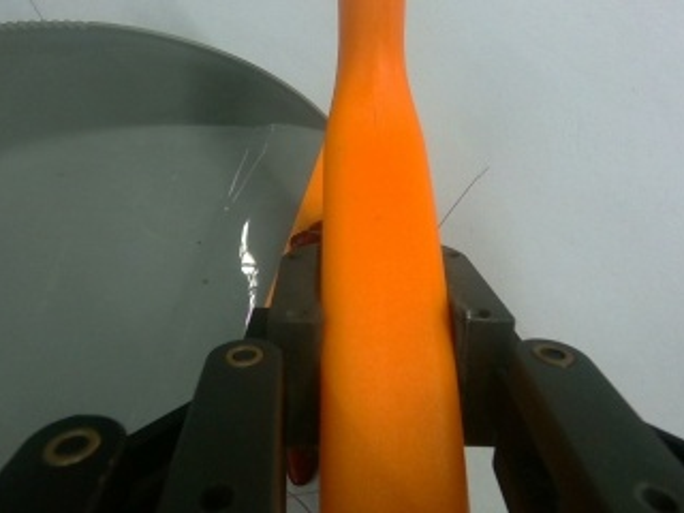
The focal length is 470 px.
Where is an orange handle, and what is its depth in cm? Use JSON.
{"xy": [390, 415], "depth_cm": 7.3}
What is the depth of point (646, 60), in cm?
22.2
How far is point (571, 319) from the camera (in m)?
0.158
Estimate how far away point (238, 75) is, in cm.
17.3
